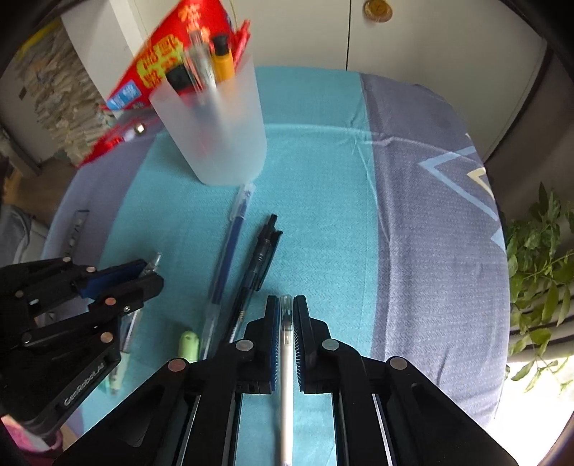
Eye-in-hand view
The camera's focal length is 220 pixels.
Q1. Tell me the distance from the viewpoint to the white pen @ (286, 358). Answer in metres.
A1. 0.121 metres

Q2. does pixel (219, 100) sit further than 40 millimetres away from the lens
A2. yes

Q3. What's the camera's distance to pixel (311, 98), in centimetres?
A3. 22.3 centimetres

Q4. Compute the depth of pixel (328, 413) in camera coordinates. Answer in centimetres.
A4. 10.9 centimetres

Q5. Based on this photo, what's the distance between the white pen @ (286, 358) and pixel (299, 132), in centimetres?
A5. 19.6 centimetres

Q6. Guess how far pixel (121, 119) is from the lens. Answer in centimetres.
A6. 26.6 centimetres

